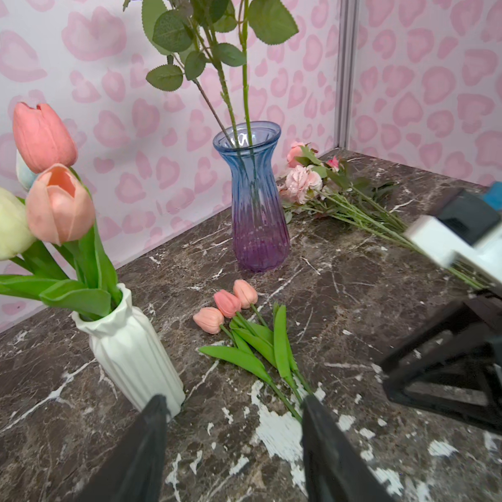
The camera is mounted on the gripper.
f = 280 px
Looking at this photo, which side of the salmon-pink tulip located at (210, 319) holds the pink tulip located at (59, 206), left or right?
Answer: left
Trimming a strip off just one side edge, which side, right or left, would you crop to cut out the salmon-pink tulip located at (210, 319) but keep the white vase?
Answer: right
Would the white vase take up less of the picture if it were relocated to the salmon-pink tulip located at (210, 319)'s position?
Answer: yes
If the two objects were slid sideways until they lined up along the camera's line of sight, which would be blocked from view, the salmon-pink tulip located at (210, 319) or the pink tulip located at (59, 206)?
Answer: the salmon-pink tulip
